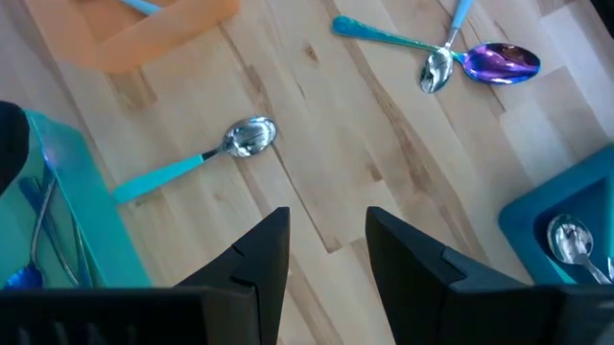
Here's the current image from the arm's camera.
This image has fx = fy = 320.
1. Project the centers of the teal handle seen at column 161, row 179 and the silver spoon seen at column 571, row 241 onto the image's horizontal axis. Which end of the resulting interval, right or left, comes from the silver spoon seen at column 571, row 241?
right
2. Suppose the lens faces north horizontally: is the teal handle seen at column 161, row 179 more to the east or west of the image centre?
west
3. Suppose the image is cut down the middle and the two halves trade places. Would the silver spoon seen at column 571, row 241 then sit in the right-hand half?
no
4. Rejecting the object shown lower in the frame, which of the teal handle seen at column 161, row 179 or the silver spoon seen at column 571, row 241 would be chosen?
the teal handle
